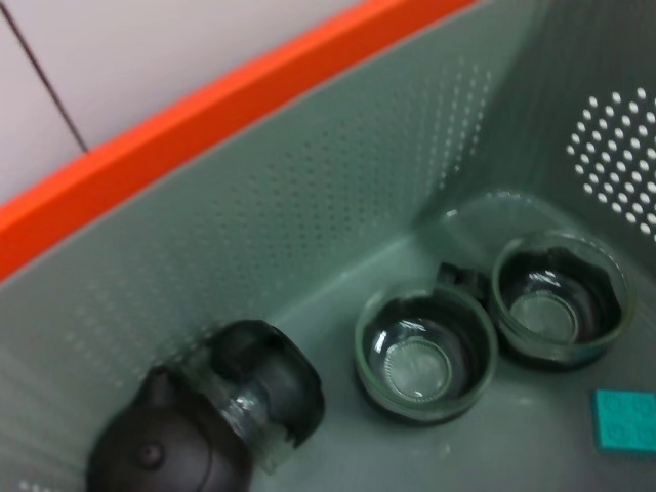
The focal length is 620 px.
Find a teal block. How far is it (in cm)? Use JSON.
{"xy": [625, 419], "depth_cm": 33.9}
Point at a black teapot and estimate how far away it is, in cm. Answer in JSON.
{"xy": [194, 431], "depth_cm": 30.7}
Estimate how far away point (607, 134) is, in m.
0.348
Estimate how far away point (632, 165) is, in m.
0.348
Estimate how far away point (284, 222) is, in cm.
32.0
